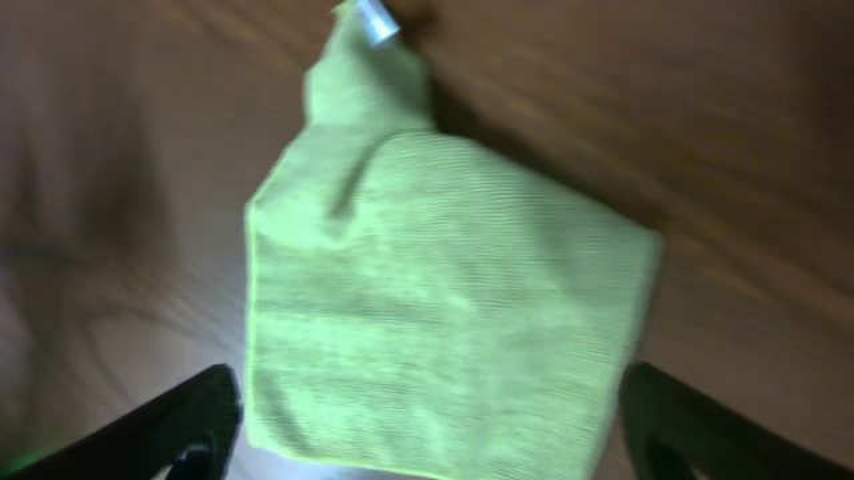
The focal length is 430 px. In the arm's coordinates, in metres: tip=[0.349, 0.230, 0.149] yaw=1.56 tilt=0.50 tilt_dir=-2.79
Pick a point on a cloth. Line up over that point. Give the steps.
Cloth: at (451, 279)
Spot straight below the gripper: (471, 316)
Offset right in the image ≈ -0.009 m
Offset up in the image ≈ 0.018 m
Image right, in the arm's axes = (cos(yaw), sin(yaw)) = (cos(1.56), sin(1.56)) = (0.011, 1.000)
Image up, in the arm's axes = (-sin(yaw), cos(yaw)) = (-1.000, 0.011)
Move = offset right · image right + offset up · image up = -0.009 · (0.011, 1.000) + 0.018 · (-1.000, 0.011) = (-0.018, -0.009) m
Target = tip + move = (0.349, 0.230) + (-0.018, -0.009) = (0.331, 0.221) m
Length of the move = √((-0.018)² + (-0.009)²) = 0.02012 m
Lined up to begin with (within 0.02 m)? 0.02012 ≥ 0.02, so no
